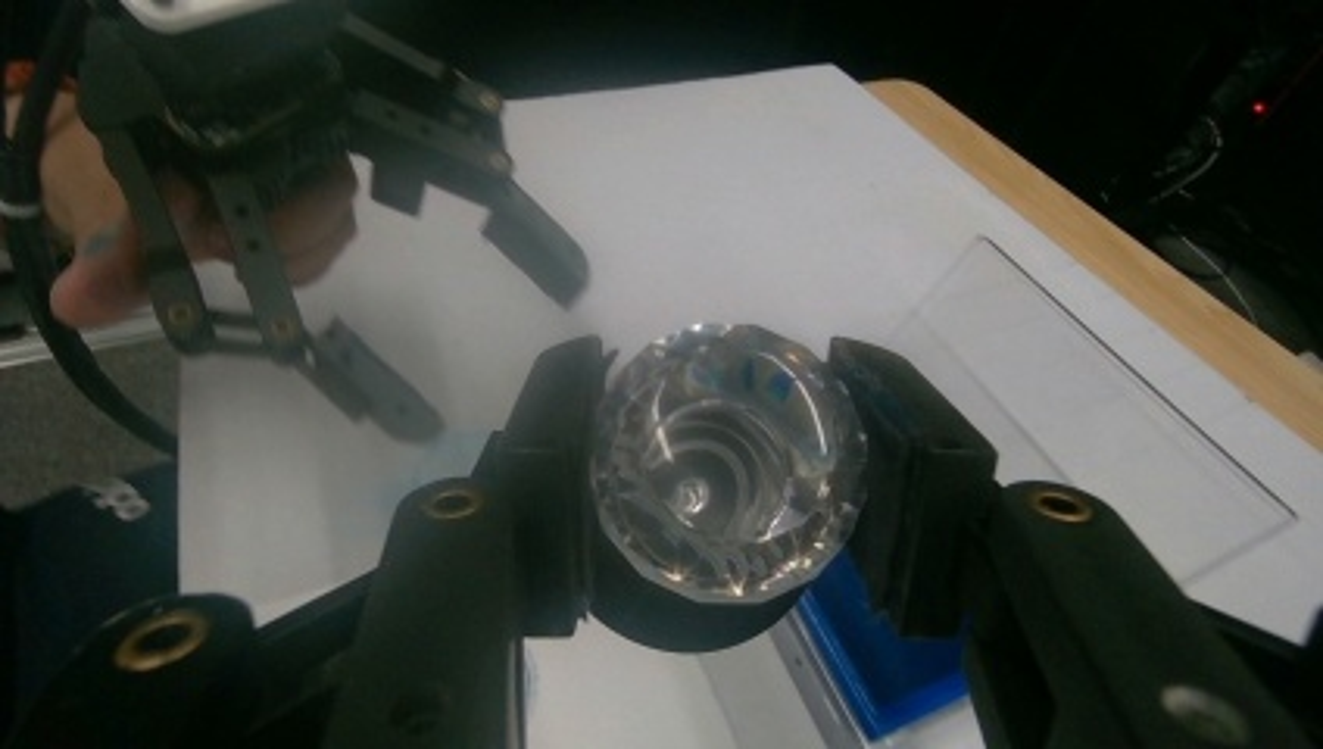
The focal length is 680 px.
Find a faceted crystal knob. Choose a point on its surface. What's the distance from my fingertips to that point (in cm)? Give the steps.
Where the fingertips would meet: pixel (713, 414), depth: about 11.2 cm
Faceted crystal knob: pixel (728, 447), depth: about 8.7 cm
Ahead = object depth - fingertip depth = 8.7 - 11.2 = -2.5 cm
Right of the fingertips: about 0.0 cm
Down from the fingertips: about 0.3 cm
Straight-line distance = sqrt(ahead^2 + right^2 + down^2) = sqrt((-2.5)^2 + 0.0^2 + 0.3^2) = 2.5 cm
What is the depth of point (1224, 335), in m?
0.42
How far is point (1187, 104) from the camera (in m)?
1.53
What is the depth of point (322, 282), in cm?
34.3
